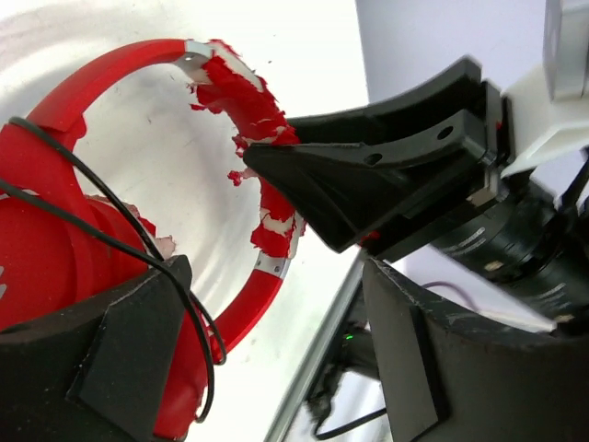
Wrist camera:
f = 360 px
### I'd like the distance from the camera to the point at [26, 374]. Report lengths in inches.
2.3 inches.

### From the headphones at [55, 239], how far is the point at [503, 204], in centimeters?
19.3 centimeters.

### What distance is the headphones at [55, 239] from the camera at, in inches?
4.8 inches.

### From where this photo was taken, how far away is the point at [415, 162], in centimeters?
14.9 centimeters.

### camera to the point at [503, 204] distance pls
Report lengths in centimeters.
17.5 centimeters.

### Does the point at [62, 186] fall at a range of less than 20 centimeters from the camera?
Yes.

